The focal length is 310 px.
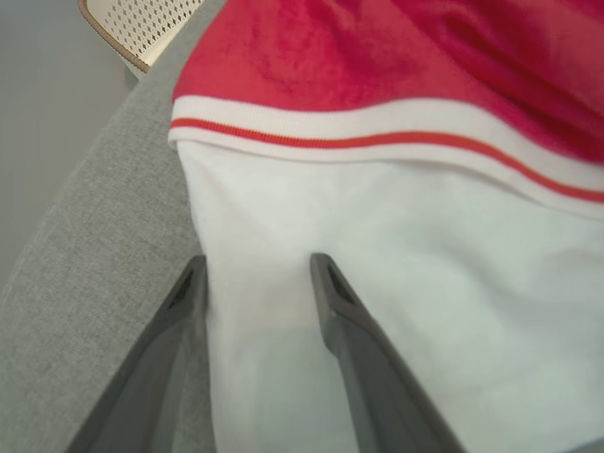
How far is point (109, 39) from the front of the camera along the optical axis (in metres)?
0.369

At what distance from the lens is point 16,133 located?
48.5 centimetres

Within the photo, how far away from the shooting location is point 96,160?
0.114 metres

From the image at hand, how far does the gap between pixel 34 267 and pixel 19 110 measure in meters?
0.616

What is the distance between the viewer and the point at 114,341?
0.098 metres

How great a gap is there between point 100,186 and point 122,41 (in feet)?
1.659

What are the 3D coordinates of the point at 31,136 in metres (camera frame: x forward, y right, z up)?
(0.485, -0.468, 0.159)

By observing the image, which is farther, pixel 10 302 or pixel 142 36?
pixel 142 36

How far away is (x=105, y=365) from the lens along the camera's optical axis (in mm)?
96

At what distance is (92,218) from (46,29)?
722mm

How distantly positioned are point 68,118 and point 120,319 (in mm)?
577

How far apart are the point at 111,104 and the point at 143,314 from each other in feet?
1.789

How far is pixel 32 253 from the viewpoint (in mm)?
106

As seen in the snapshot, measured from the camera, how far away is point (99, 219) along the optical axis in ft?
0.351

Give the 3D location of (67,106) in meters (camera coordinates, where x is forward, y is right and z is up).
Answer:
(0.509, -0.417, 0.215)

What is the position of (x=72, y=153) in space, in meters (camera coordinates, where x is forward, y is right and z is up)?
(0.479, -0.382, 0.123)

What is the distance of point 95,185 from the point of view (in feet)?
0.363

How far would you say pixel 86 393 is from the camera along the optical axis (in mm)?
93
